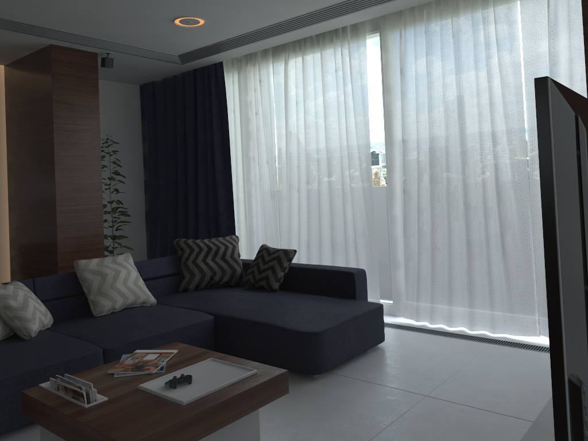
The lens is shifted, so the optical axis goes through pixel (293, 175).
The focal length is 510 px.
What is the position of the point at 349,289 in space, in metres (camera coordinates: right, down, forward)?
(0.42, 0.86, 3.82)

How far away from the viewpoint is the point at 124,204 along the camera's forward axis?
6.25 meters

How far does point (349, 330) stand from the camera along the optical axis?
324cm

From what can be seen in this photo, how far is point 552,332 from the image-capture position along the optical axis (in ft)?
2.38

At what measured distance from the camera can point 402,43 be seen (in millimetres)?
4147

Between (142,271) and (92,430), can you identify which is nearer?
(92,430)

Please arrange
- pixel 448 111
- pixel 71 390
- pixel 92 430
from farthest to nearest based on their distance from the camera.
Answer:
pixel 448 111
pixel 71 390
pixel 92 430

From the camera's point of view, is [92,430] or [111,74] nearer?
[92,430]

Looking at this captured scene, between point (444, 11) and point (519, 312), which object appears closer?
point (519, 312)

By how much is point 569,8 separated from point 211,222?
394 cm

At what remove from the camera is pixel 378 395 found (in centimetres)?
276

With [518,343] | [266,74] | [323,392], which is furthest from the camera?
[266,74]

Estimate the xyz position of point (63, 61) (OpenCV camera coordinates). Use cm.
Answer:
(-213, -105, 468)

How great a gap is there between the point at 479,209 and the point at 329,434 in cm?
214

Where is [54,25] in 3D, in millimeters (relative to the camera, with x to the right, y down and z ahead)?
(-1943, -1216, 4120)

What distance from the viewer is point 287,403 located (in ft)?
8.86

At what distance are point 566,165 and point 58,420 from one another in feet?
6.56

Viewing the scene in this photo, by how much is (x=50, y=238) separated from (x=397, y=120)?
3.28m

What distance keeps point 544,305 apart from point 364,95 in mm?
2170

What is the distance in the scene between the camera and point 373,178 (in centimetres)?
455

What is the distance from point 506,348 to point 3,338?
3183 millimetres

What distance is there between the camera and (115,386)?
7.06 feet

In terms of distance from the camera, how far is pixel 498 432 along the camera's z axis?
2294mm
